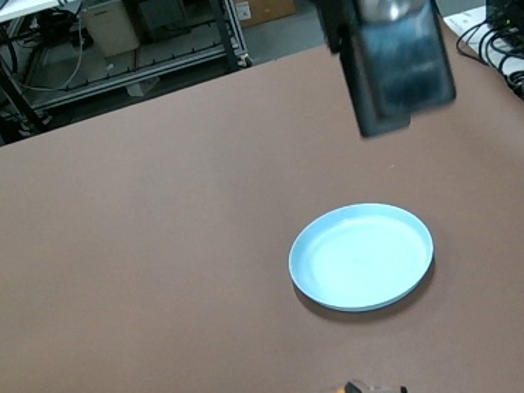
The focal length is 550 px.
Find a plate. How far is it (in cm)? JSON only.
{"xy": [363, 256], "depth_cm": 71.7}
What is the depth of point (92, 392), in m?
0.65
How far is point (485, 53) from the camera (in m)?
1.04
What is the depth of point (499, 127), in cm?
87.0
